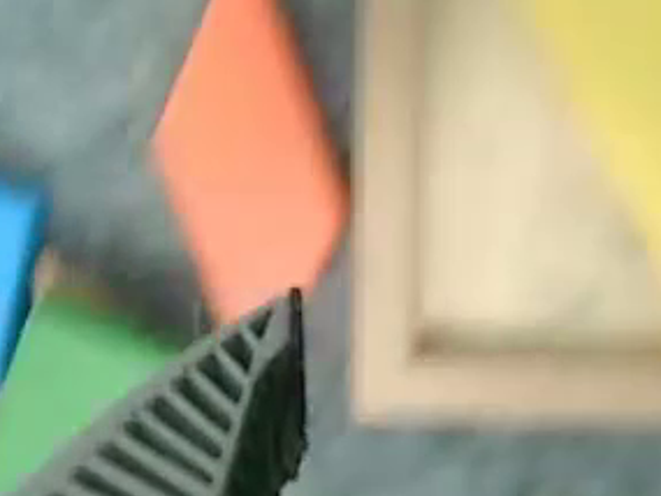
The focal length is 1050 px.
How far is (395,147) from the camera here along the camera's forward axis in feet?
0.524

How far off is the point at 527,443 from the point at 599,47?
0.233 ft

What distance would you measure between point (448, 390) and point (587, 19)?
6.4 cm

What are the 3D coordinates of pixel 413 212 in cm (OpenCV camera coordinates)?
(1.3, -0.6, 16.4)

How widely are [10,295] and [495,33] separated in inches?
3.45

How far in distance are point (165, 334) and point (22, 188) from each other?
1.36 inches

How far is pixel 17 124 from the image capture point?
17.5cm

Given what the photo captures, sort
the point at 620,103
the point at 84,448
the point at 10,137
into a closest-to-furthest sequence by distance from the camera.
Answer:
the point at 84,448 → the point at 620,103 → the point at 10,137

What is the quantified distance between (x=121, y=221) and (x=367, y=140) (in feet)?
0.148

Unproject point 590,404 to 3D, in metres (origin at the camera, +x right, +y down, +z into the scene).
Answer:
(0.042, 0.025, 0.170)

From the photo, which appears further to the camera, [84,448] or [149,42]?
[149,42]

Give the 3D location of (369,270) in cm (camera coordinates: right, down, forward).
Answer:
(0.6, 0.3, 16.8)

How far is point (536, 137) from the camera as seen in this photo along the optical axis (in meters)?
0.160

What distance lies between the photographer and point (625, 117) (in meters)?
0.147

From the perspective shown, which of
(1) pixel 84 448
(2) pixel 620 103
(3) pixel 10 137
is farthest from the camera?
(3) pixel 10 137

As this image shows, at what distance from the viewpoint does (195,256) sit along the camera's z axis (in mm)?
178

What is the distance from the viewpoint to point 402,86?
0.156 meters

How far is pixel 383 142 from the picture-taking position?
16.0 centimetres

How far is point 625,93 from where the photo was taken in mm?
146

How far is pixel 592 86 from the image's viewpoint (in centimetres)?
14.6

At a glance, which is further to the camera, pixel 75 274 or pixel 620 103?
pixel 75 274

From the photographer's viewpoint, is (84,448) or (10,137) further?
(10,137)

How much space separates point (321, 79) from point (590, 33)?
0.044 meters
